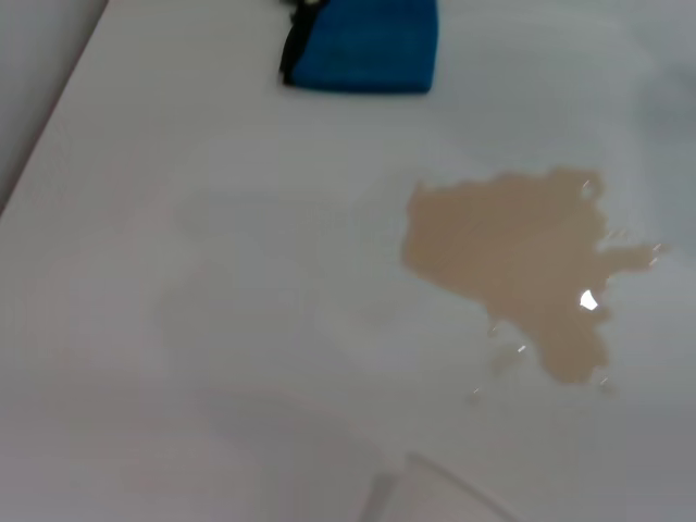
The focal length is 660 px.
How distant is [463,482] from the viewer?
13.16 inches

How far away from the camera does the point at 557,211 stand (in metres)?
0.42

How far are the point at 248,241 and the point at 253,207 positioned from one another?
0.03 metres

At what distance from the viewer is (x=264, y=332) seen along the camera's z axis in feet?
1.28

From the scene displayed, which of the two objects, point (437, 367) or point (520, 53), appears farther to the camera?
point (520, 53)

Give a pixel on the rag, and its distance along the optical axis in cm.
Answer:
(364, 45), 51.3 cm

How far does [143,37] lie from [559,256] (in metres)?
0.38

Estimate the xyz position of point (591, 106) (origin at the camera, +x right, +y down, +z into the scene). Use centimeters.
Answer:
(17.7, -11.2, 47.2)

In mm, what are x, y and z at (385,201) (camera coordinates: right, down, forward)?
(30, -41, 437)

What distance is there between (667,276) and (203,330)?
0.897 feet

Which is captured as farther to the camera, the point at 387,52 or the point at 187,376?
the point at 387,52

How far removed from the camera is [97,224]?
443mm

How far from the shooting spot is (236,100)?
0.50 metres

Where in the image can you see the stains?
(511, 256)

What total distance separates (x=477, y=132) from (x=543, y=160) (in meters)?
0.05

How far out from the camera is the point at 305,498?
1.100 feet

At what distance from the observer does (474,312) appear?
38.7cm

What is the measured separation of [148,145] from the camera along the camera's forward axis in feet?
1.58
